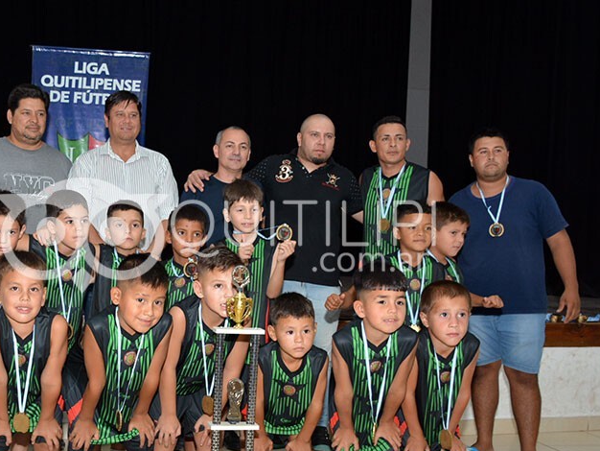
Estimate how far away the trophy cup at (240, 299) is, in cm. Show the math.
Edges: (239, 265), (239, 327)
True span ≈ 23.1 cm
Span in pixels = 327 - 265 = 62 px
Focal length ≈ 760 px
Depth = focal length · true span / span in pixels = 760 · 23.1 / 62 = 283.2 cm
